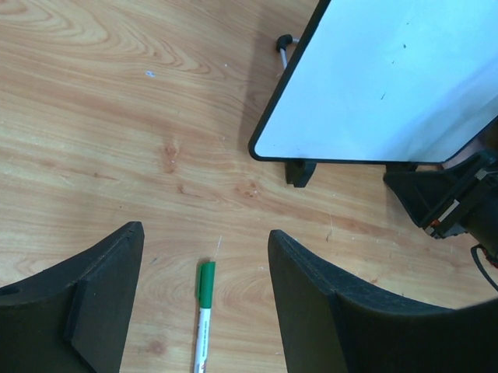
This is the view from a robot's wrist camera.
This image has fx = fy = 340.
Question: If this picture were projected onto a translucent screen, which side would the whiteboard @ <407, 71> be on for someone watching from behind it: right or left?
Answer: Left.

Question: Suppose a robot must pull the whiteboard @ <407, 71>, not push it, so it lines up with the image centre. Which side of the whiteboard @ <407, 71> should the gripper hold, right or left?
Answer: Left.

